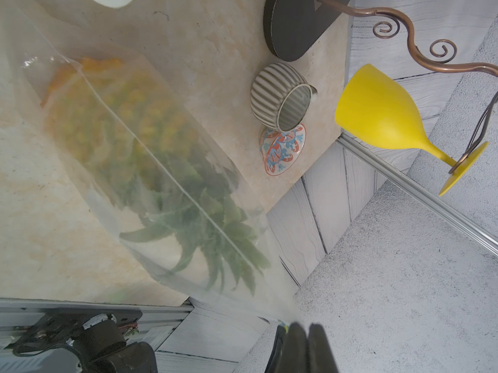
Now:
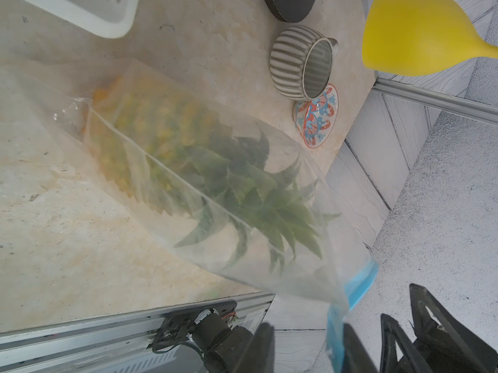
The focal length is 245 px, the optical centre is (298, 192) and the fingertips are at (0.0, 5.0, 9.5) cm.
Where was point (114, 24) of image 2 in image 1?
out of view
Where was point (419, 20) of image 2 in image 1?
[384, 105]
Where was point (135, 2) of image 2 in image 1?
out of view
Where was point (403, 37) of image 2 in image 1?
[370, 113]
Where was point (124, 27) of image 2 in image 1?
[120, 0]
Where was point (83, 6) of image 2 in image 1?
out of view
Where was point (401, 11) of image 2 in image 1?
[372, 93]
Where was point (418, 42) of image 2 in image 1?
[379, 121]
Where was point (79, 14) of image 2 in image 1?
out of view
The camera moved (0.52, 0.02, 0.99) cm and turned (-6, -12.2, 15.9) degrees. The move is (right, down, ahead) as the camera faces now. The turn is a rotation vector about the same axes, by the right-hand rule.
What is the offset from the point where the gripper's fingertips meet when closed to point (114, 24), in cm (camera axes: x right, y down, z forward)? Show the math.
Same point in image 1: out of view, so can't triangulate
Depth by eye ≈ 17.0 cm
Right of the camera ≈ -12.8 cm
Down from the camera ≈ -11.0 cm
From the fingertips = (right, down, depth) - fingertips = (-12.8, -11.0, 17.0) - (0.0, 5.0, 9.5) = (-12.8, -16.0, 7.5) cm
Between the fingers? no
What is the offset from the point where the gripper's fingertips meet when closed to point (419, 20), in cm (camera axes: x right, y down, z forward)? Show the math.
Same point in image 1: (384, 105)
Lens distortion: small, but non-square pixels can throw off triangulation
Depth by eye ≈ 22.7 cm
Right of the camera ≈ 11.2 cm
Down from the camera ≈ -15.0 cm
From the fingertips = (right, down, depth) - fingertips = (11.2, -15.0, 22.7) - (0.0, 5.0, 9.5) = (11.2, -20.0, 13.2) cm
Between the fingers? no
